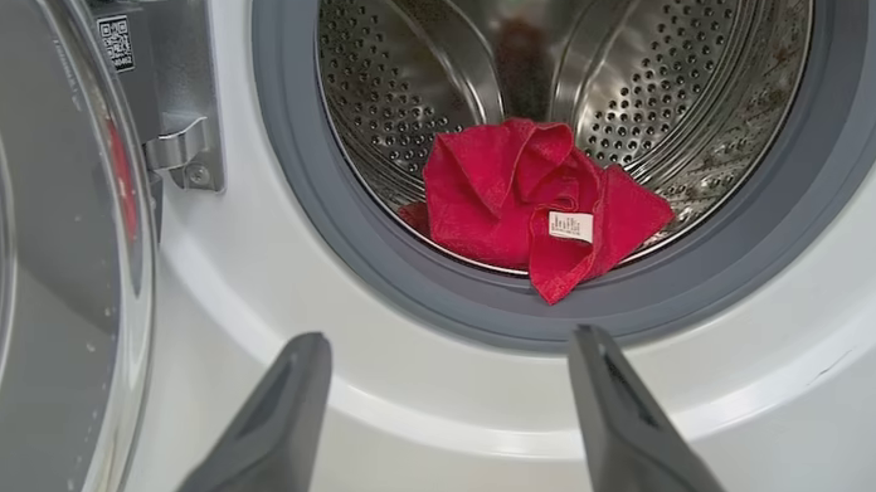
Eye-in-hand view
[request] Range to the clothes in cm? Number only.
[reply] 42.5
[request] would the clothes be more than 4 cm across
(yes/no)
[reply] yes
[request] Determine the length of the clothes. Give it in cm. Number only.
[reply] 15.5
